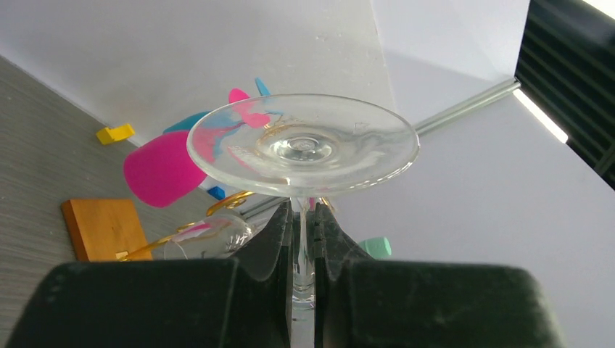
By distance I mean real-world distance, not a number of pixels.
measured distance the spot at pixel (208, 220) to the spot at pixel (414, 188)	68 cm
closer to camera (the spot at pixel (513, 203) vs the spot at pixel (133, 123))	the spot at pixel (133, 123)
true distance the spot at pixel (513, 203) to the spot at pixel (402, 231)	29 cm
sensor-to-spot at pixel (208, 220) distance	38 cm
